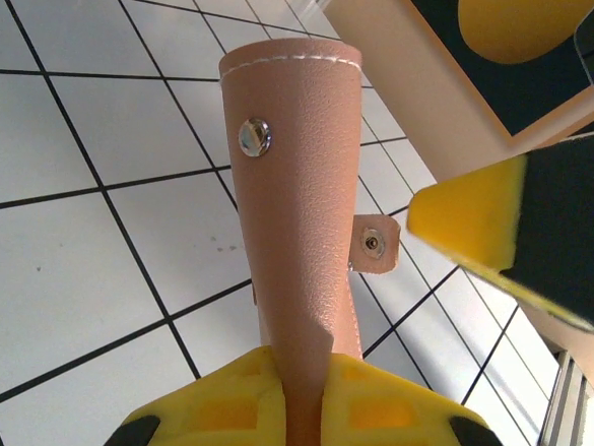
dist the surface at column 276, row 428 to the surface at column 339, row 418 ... 10 mm
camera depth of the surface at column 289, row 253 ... 71 mm
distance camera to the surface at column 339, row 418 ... 63 mm
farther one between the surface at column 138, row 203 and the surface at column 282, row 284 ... the surface at column 138, row 203
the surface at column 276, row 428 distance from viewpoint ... 62 mm
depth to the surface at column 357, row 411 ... 67 mm
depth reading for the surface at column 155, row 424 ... 61 mm
